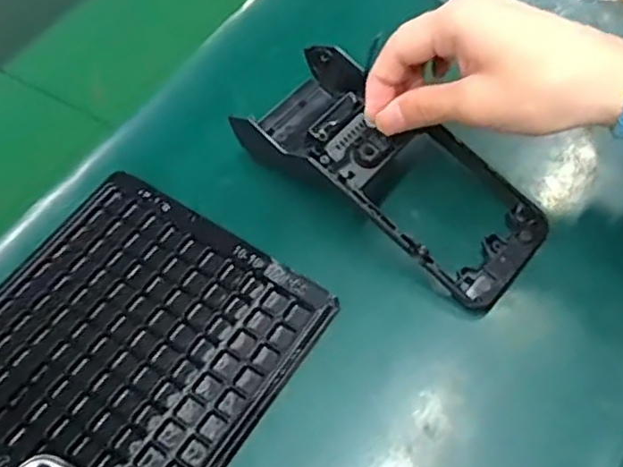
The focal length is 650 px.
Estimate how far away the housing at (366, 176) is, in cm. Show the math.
Edges: (286, 96), (521, 272)
Physical size ~ 17.0 cm
Size in pixels = sqrt((521 - 286)**2 + (272 - 96)**2) = 294 px
Distance = focal length * physical size / size in pixels = 650 * 17.0 / 294 = 37.6 cm
